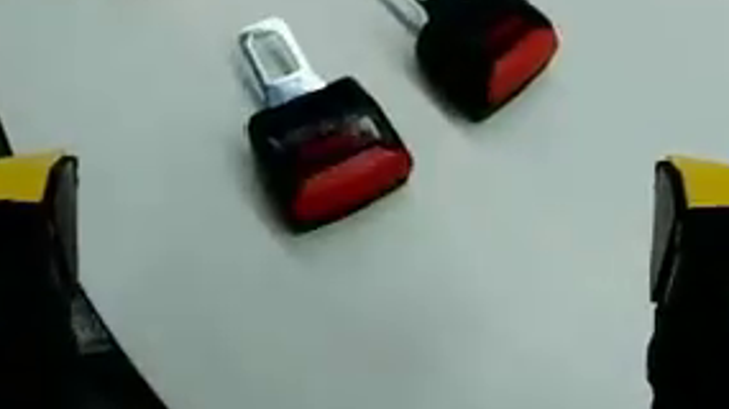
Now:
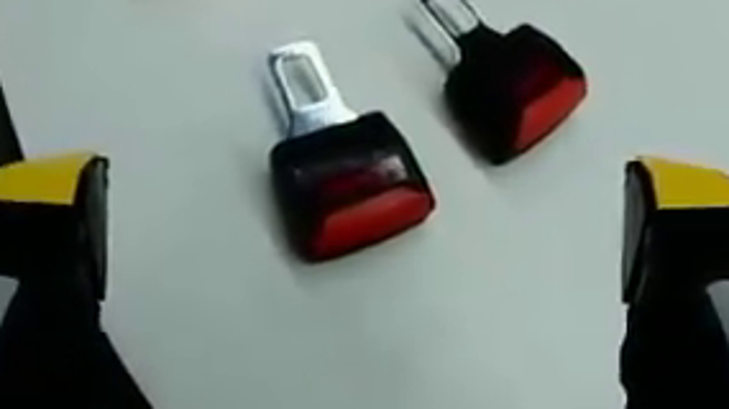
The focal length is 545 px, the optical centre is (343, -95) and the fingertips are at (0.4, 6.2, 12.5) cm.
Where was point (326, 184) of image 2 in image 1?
[302, 150]
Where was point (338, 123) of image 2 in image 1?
[310, 91]
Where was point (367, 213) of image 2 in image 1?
[346, 176]
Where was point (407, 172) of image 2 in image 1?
[380, 132]
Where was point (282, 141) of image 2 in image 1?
[258, 113]
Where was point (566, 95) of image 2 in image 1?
[537, 48]
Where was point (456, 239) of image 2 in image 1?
[438, 194]
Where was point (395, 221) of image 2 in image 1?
[375, 182]
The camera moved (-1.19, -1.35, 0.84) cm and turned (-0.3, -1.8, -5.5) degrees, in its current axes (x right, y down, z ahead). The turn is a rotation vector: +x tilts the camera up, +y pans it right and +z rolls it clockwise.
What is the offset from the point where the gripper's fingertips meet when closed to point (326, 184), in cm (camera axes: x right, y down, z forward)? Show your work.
Match in image 1: (302, 150)
Lens distortion: too large to triangulate
Depth ≈ 17.4 cm
Right of the camera ≈ -0.6 cm
Down from the camera ≈ 9.8 cm
From the fingertips = (right, down, depth) - fingertips = (-0.6, 9.8, 17.4) - (0.4, 6.2, 12.5) = (-1.0, 3.6, 4.9) cm
Is that point where the fingertips would close? no
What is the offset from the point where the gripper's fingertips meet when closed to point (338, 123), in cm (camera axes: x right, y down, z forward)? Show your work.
Match in image 1: (310, 91)
Lens distortion: too large to triangulate
Depth ≈ 20.6 cm
Right of the camera ≈ -0.2 cm
Down from the camera ≈ 8.8 cm
From the fingertips = (right, down, depth) - fingertips = (-0.2, 8.8, 20.6) - (0.4, 6.2, 12.5) = (-0.6, 2.6, 8.1) cm
Is that point where the fingertips would close? no
